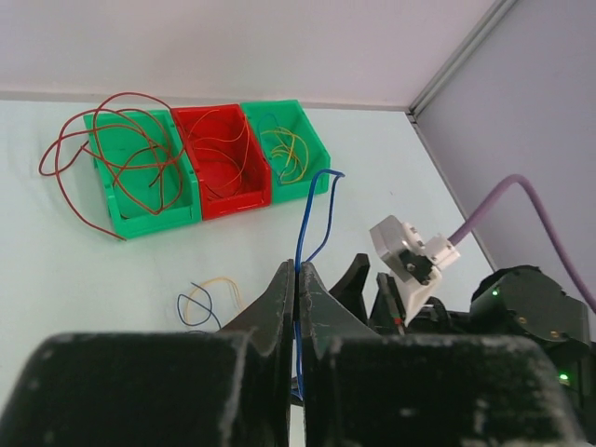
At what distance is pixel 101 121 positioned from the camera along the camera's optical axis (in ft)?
1.69

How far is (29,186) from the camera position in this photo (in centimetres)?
51.0

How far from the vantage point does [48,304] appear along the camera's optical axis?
450 mm

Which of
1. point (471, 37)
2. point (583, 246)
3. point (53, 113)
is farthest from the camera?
point (471, 37)

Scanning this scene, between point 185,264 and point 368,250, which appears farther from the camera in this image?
point 368,250

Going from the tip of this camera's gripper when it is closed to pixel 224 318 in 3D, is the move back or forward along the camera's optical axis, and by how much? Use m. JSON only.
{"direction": "forward", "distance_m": 0.374}

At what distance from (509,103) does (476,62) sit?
0.440 feet

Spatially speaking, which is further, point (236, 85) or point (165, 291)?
point (236, 85)

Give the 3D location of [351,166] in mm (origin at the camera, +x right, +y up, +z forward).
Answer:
(107, 128, 777)

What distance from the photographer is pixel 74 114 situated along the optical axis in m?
0.59

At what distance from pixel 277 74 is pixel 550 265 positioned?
27.28 inches

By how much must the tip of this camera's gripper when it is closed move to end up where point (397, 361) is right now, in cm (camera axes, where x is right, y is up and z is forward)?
(1.1, 0.5, -11.6)

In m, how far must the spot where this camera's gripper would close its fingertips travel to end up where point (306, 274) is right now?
0.02

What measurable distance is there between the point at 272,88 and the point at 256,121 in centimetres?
14.5

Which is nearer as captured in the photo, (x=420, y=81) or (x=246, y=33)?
(x=246, y=33)

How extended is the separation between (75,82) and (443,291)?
76.0 centimetres

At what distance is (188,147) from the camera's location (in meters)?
0.55

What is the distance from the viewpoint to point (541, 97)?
2.374 ft

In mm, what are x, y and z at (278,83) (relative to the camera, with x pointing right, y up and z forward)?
(-47, 300, 762)

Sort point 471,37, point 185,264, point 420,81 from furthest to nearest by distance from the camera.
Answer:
point 420,81, point 471,37, point 185,264

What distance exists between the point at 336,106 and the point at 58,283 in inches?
26.80

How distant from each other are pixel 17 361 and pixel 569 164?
933mm

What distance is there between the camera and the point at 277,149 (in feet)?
2.33

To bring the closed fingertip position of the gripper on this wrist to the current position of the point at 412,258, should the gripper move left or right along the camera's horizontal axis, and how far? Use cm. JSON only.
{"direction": "right", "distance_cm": 8.3}

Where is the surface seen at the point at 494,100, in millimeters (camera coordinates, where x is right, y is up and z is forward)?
(432, 283, 808)

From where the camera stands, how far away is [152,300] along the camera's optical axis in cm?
49.9

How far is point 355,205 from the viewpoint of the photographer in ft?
2.38
